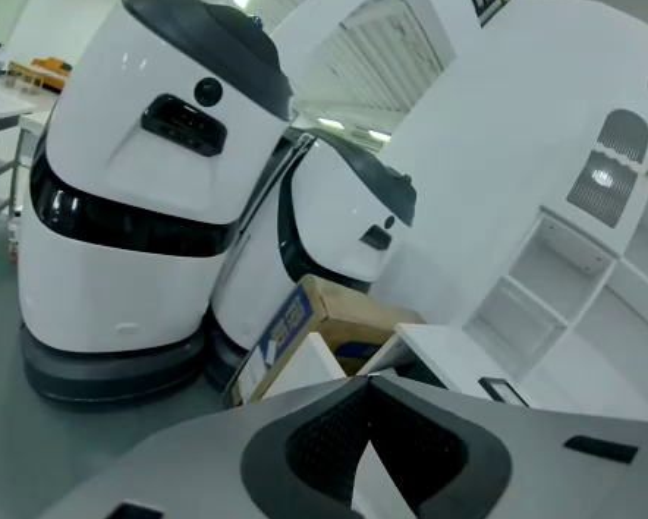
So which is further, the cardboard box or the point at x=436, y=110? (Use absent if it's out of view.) The point at x=436, y=110.
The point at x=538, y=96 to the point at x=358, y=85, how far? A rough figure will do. approx 300 centimeters
